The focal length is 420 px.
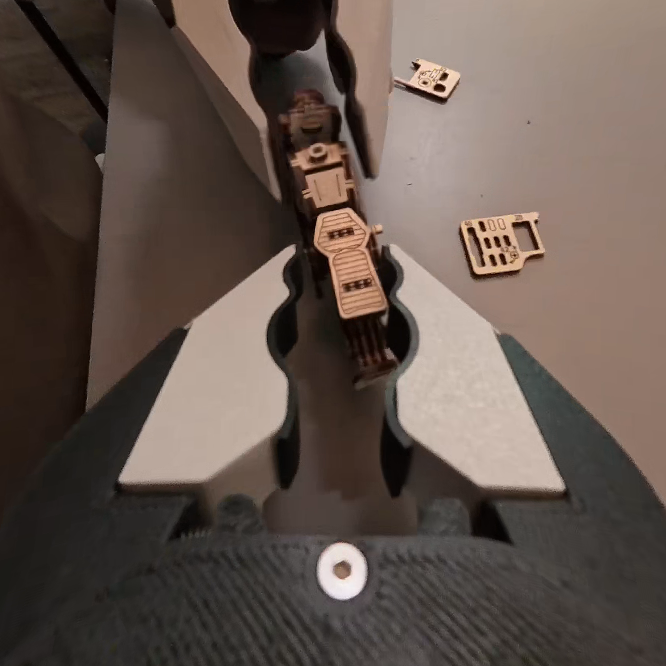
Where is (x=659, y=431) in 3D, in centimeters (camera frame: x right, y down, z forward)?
(12.4, 3.6, 15.8)

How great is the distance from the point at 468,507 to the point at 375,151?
117 millimetres

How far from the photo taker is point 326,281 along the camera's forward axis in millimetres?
185

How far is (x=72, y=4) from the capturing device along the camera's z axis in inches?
53.26

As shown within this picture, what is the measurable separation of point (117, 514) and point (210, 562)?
18 millimetres

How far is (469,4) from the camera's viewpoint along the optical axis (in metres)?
0.24

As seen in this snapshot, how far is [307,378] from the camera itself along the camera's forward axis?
17.3cm

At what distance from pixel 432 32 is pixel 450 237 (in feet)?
0.48

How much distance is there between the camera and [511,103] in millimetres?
212

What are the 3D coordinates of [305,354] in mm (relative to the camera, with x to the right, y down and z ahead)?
(-10, 7, 176)

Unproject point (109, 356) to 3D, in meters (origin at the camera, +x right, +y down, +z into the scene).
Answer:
(-0.093, 0.008, 0.181)

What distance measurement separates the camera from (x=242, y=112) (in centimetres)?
13.0

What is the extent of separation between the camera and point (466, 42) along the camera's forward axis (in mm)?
229

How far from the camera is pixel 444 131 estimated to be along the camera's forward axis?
20.9 centimetres

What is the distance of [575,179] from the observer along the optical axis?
19.5cm
